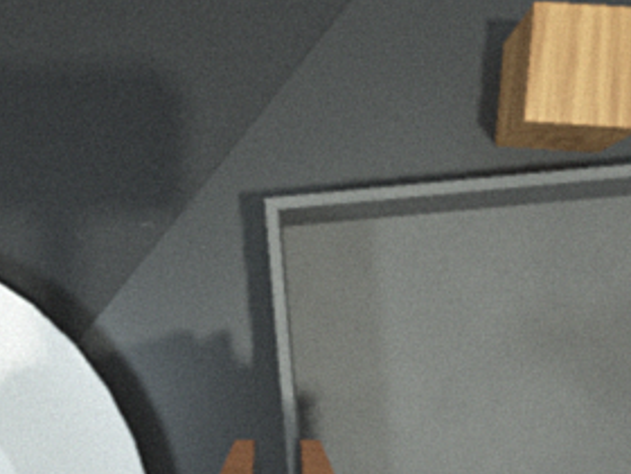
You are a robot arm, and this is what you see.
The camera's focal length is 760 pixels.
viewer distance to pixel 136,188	0.297 m.
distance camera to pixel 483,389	0.286 m.
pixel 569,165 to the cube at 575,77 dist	0.045 m.
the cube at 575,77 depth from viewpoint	0.262 m.
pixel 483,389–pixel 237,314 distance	0.098 m.
